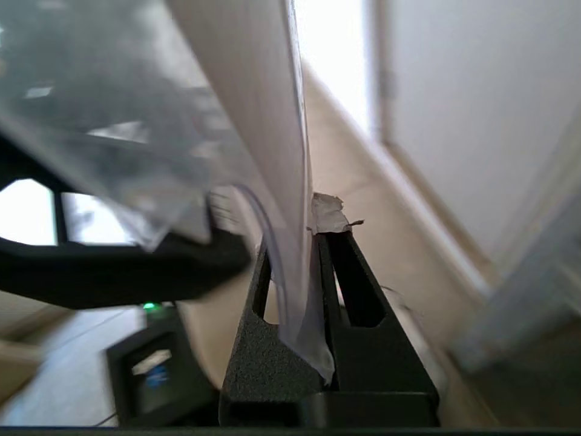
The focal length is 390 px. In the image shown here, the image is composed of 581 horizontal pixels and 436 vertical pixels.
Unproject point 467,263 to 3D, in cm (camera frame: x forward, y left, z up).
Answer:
(114.5, -50.6, -13.1)

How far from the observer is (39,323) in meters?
1.50

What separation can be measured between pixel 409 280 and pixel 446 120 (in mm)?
659

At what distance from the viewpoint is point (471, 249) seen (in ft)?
3.73

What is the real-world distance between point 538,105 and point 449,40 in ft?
0.66

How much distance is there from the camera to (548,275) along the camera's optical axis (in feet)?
1.18

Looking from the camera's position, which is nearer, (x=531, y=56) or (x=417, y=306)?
(x=531, y=56)

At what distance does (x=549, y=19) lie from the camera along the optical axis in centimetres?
49.1

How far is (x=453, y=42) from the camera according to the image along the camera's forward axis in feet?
2.25

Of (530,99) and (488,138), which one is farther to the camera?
(488,138)

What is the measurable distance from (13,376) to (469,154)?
170.5 cm

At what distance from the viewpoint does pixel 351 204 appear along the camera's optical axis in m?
1.51

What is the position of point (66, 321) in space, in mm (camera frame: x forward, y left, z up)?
(1549, 920, -423)

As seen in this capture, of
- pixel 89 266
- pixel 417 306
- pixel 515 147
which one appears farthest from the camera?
pixel 417 306

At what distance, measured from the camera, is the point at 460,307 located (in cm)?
126.7

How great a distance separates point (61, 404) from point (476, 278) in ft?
4.93

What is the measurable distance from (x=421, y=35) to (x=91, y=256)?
0.78 m

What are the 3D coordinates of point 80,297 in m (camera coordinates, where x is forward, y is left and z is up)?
(0.181, 0.100, -0.038)

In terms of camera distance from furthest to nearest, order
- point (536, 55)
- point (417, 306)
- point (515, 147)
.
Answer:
point (417, 306) > point (515, 147) > point (536, 55)

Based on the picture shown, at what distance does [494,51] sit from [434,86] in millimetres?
217

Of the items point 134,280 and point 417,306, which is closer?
point 134,280

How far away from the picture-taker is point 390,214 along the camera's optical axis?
1.46 metres

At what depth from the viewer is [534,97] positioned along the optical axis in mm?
580
